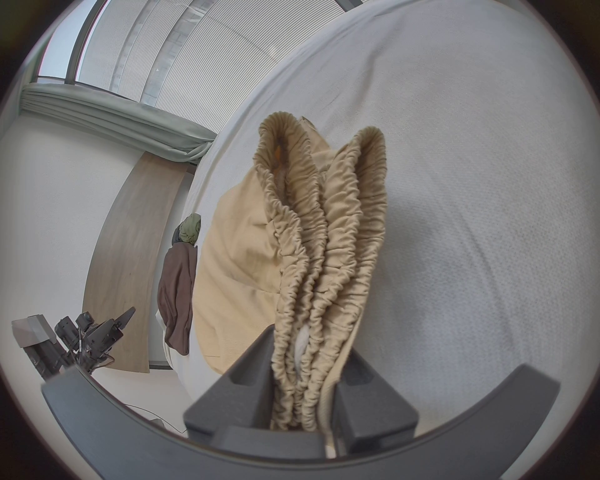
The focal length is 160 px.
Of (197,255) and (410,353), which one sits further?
(197,255)

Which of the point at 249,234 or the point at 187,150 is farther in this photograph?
the point at 187,150

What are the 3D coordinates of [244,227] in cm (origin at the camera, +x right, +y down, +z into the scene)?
(-4.7, -1.1, 13.3)

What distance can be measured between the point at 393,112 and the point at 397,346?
0.16 meters

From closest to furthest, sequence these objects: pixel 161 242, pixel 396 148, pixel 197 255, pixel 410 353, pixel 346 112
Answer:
pixel 410 353
pixel 396 148
pixel 346 112
pixel 197 255
pixel 161 242

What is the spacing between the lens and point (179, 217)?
39.08 inches

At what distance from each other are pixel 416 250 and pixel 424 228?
0.01 meters

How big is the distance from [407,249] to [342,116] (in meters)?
0.14

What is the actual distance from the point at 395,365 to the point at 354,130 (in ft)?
0.57

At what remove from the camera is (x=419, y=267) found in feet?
0.24

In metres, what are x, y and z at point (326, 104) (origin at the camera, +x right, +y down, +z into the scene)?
(0.032, -0.163, 0.159)

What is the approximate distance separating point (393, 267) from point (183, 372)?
23.62 inches

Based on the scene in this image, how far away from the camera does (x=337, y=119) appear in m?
0.14

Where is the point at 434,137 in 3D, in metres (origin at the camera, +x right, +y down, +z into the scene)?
(0.087, -0.066, 0.075)

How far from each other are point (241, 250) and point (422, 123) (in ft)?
0.54

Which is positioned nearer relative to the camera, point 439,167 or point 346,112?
point 439,167

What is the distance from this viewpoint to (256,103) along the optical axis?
0.44 m

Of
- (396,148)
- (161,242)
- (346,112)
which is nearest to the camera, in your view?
(396,148)

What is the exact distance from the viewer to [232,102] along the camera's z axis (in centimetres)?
87.1

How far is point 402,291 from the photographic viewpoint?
0.247ft

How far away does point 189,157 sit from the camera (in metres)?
1.00

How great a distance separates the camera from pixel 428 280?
6.7cm

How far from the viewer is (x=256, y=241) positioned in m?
0.12
